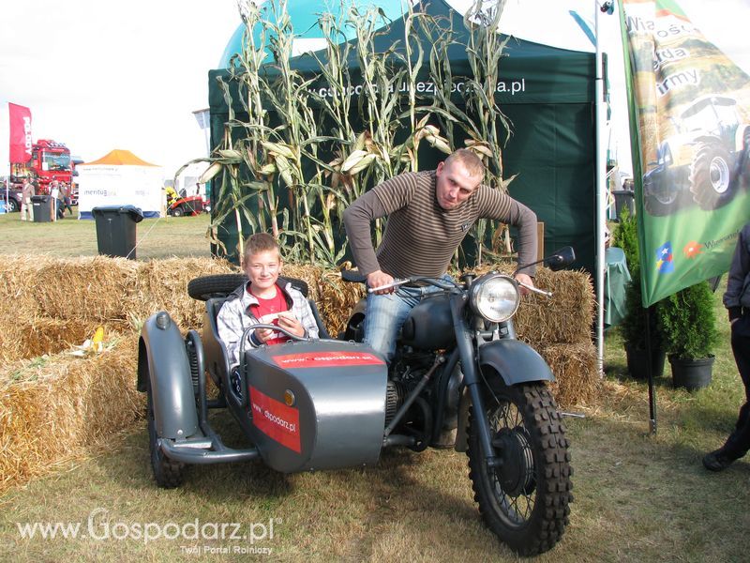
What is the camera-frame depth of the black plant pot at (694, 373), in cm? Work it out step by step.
Edges: (668, 360), (715, 360)
Real size across the line of sight: about 33.3 cm
Size in the image = 715 - 668 = 47 px
Focal length: about 730 px
Depth = focal length * real size / size in the image = 730 * 33.3 / 47 = 517.2 cm
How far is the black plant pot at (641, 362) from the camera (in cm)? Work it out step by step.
Edges: (626, 360), (665, 360)
Real size across the line of sight: about 30.1 cm
Size in the image = 665 - 626 = 39 px
Depth = focal length * real size / size in the image = 730 * 30.1 / 39 = 563.4 cm
